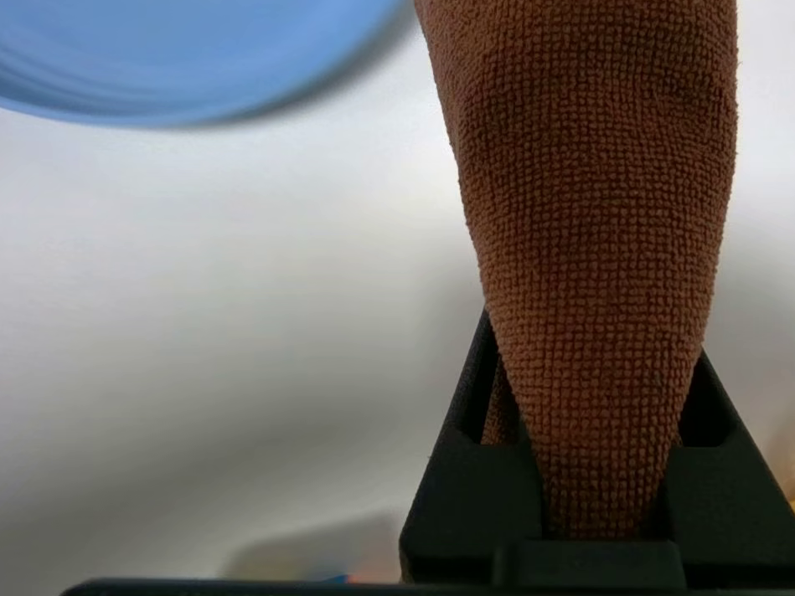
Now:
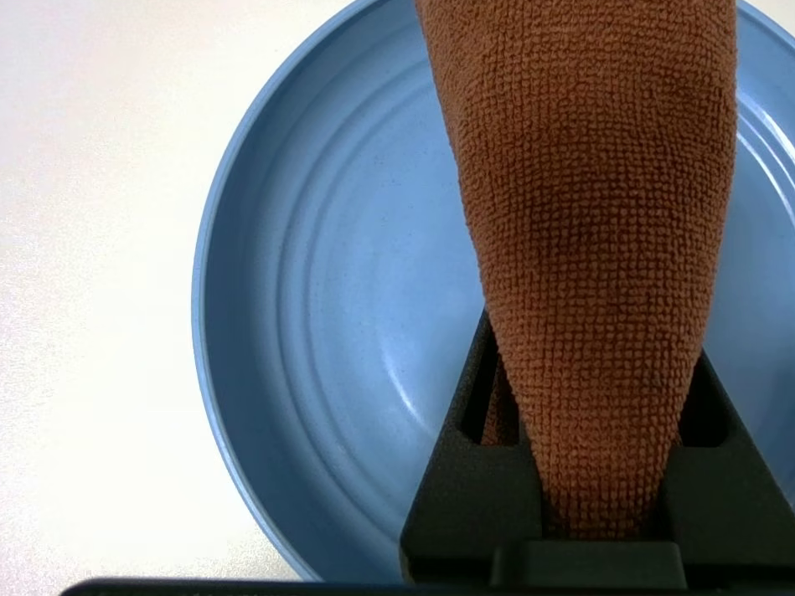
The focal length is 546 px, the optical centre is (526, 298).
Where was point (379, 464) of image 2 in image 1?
[26, 55]
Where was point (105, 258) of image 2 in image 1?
out of view
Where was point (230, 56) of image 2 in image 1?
out of view
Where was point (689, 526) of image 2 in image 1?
on the gripper
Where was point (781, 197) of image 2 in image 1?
out of view
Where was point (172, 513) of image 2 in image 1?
out of view
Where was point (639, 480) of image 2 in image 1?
on the gripper
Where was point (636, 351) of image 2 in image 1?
on the gripper
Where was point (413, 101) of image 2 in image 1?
out of view
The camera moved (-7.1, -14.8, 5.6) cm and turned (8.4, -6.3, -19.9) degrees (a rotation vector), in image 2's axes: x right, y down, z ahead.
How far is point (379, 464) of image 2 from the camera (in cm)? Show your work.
In image 1: (26, 55)
Lens distortion: small
Without the rotation = (26, 55) rotated by (-8.4, 6.3, 19.9) degrees = (234, 37)
Parallax in y = 37 - 464 = -427 px
Pixels from centre = 37 - 298 = -261 px
Depth = (focal length × move down - pixels from centre × move ahead) / parallax = (546 × (-14.8) - (-261) × 5.6) / (-427) = (-8080.8 - (-1461.6)) / (-427) = -6619.2 / (-427) = 15.5 cm
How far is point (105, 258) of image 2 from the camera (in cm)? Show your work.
In image 1: out of view, so can't triangulate
Depth by eye ≈ 15.5 cm
